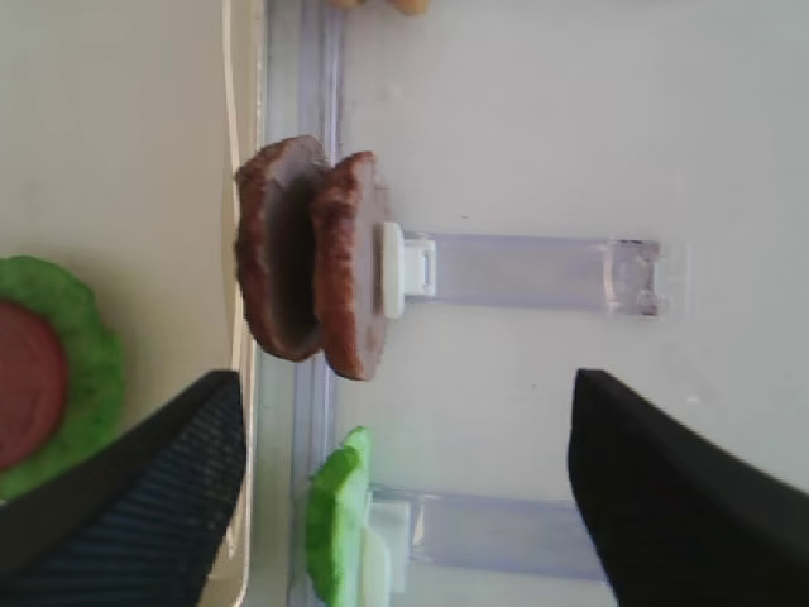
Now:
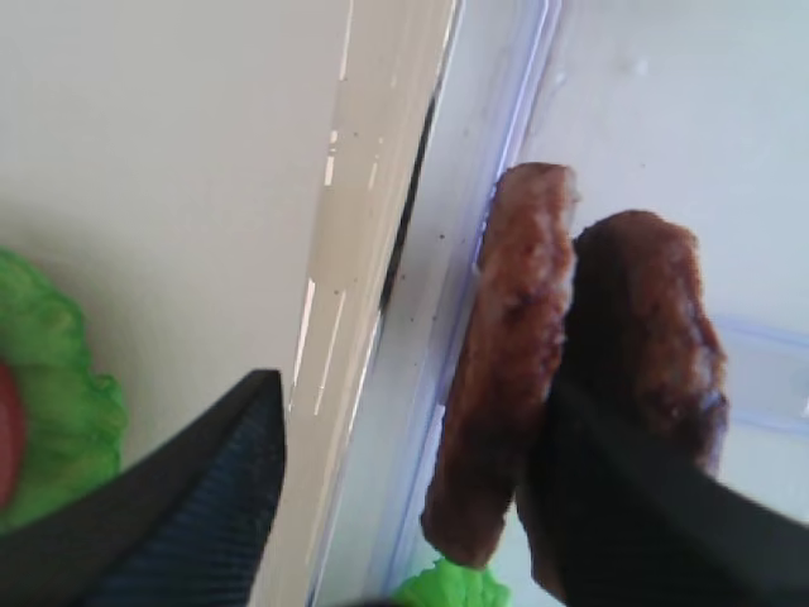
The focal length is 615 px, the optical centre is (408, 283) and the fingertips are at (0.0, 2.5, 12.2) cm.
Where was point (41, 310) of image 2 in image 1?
[71, 294]
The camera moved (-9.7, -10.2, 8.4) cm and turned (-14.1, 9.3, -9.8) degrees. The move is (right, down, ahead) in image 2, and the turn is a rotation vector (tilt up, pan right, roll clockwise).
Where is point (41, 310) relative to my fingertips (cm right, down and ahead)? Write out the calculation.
In image 1: (71, 294)
Lens distortion: small
With the camera's turn undone = (71, 294) rotated by (14.1, -9.3, 9.8) degrees = (-73, 55)
Parallax in y = 55 - 310 = -255 px
Pixels from centre = 55 - 283 = -228 px
Depth = (focal length × move down - pixels from centre × move ahead) / parallax = (615 × (-10.2) - (-228) × 8.4) / (-255) = (-6273 - (-1915.2)) / (-255) = -4357.8 / (-255) = 17.1 cm
Right of the camera = (x - centre x) × depth / focal length = (41 - 408) × 17.1 / 615 = -10.2 cm
Down from the camera = (y - centre y) × depth / focal length = (310 - 283) × 17.1 / 615 = 0.8 cm
From the fingertips = (right, down, depth) - fingertips = (-10.2, 0.8, 17.1) - (0.0, 2.5, 12.2) = (-10.2, -1.7, 4.9) cm
Between the fingers? no
